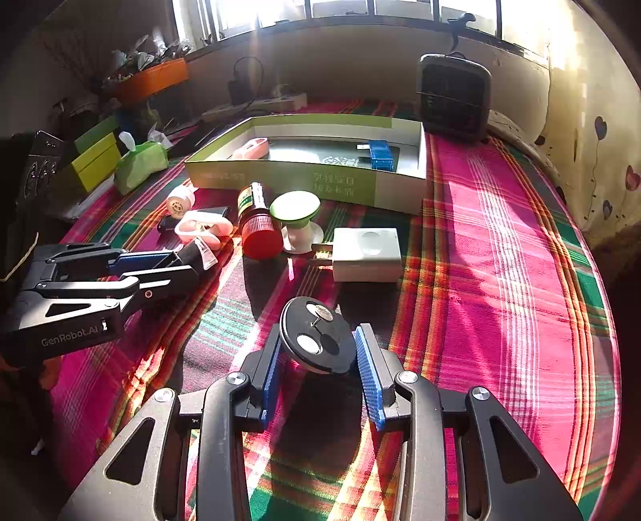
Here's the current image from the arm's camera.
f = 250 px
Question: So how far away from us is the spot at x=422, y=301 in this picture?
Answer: 13.6 centimeters

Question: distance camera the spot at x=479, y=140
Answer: 27.8 centimeters

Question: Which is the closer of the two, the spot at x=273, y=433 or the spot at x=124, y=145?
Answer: the spot at x=273, y=433

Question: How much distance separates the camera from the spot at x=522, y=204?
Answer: 18.9 centimeters

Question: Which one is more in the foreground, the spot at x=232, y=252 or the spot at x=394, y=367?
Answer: the spot at x=394, y=367

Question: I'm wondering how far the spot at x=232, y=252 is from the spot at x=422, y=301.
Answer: 13.6 centimeters

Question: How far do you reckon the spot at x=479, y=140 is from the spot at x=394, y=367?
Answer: 37.2 centimeters

